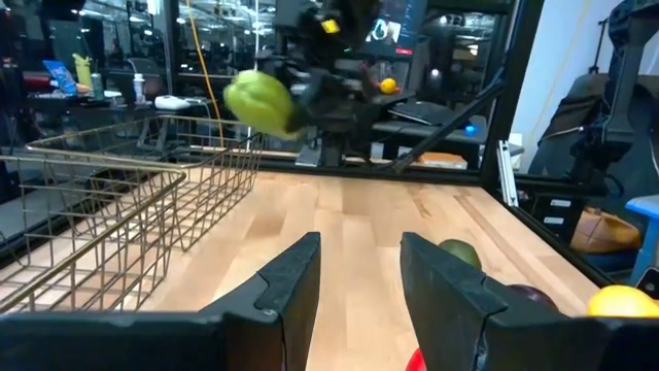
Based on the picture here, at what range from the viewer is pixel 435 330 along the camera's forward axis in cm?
8.1

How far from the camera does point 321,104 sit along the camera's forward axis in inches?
15.56

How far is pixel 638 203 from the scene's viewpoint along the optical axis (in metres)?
0.933

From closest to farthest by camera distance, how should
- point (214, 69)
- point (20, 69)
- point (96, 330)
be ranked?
1. point (96, 330)
2. point (20, 69)
3. point (214, 69)

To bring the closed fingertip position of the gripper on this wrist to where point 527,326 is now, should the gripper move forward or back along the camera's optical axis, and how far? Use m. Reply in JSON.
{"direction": "back", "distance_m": 0.060}

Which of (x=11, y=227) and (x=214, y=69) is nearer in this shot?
(x=11, y=227)

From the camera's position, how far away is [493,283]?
7.0 centimetres

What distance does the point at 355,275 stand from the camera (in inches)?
15.49

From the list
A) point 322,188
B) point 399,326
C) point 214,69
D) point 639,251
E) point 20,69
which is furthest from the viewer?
point 214,69

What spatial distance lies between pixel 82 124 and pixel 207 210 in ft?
6.992

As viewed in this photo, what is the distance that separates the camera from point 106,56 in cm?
260.4

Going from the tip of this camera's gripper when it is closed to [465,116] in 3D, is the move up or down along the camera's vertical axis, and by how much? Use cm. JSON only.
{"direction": "up", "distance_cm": 18.2}

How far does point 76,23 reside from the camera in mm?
2451

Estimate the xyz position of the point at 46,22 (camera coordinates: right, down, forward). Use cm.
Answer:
(-204.1, -119.3, 236.1)

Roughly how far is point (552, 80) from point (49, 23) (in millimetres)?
3473

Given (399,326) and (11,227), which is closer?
(399,326)

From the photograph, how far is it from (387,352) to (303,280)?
252mm

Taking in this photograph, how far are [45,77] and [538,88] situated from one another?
118.49 inches

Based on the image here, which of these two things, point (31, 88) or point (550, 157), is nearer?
point (550, 157)

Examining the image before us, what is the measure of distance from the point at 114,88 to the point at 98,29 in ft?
2.644

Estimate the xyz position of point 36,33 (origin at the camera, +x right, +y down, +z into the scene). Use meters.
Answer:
(-2.081, -1.094, 2.325)

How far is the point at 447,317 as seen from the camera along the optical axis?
7.4 centimetres

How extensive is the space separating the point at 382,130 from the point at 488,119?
0.364m

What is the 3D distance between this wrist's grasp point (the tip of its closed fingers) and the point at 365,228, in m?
0.418

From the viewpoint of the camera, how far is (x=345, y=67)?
39.2 centimetres

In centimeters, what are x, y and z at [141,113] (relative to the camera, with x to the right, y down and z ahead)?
(-108.6, -42.8, 188.2)

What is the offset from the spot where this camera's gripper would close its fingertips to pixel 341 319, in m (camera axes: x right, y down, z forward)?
(-0.002, 0.107, 0.211)
